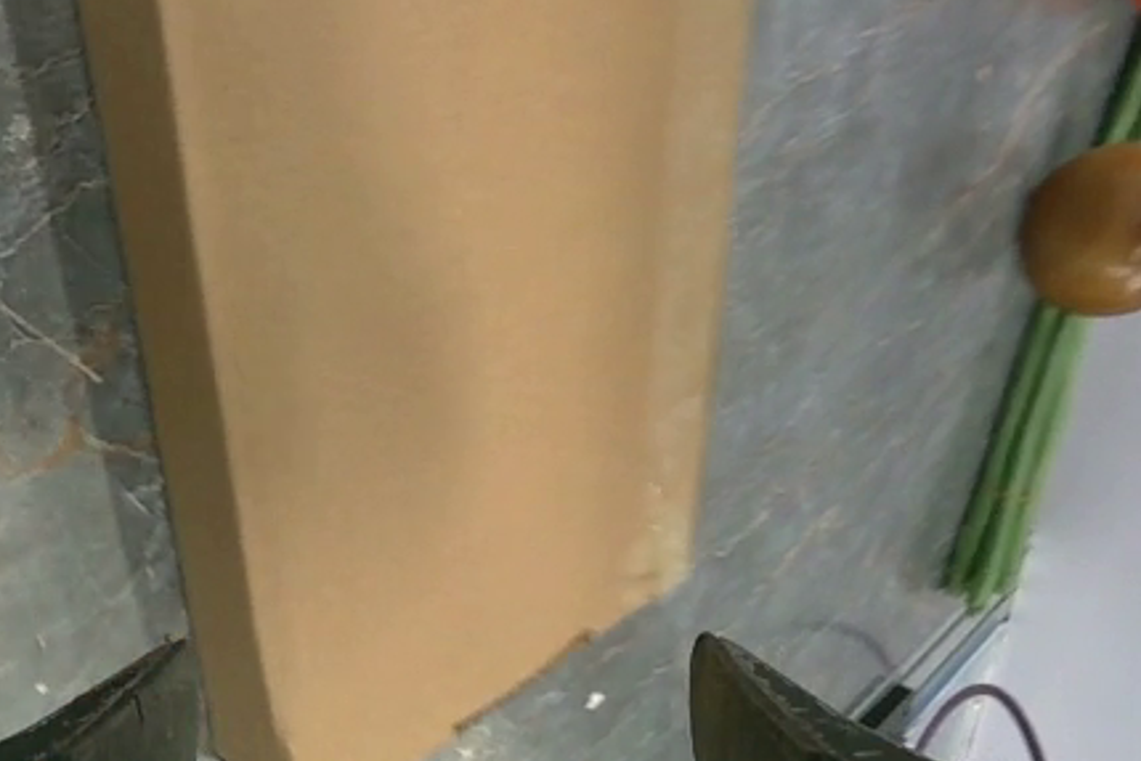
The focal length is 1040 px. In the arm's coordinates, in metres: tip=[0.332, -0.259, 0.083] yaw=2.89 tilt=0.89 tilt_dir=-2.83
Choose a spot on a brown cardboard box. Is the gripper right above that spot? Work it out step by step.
Brown cardboard box: at (420, 128)
Spot straight below the gripper: (264, 571)
Offset right in the picture: about 0.033 m
Offset up in the picture: about 0.068 m
Picture right, in the arm's axes = (cos(yaw), sin(yaw)) = (cos(2.89), sin(2.89)) = (-0.969, 0.249)
Picture up, in the arm's axes = (-sin(yaw), cos(yaw)) = (-0.249, -0.969)
Move = offset right * picture right + offset up * picture up = 0.033 * (-0.969, 0.249) + 0.068 * (-0.249, -0.969) = (-0.049, -0.058) m
Goal = tip + move = (0.332, -0.259) + (-0.049, -0.058) = (0.283, -0.317) m
Length of the move = sqrt((-0.049)^2 + (-0.058)^2) = 0.076 m
Lined up (within 0.02 m)? 0.076 >= 0.02, so no
